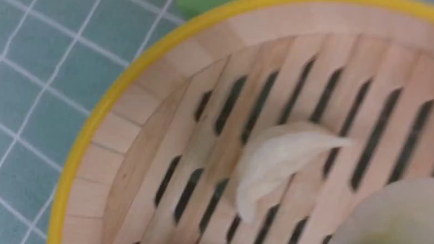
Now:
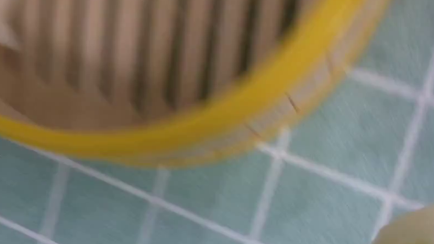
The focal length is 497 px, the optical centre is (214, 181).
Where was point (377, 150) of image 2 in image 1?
out of view
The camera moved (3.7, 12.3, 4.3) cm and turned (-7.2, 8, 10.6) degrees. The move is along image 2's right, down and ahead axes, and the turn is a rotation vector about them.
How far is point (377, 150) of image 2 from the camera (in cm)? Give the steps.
Same point in image 1: out of view, so can't triangulate
Estimated depth ≈ 20.1 cm
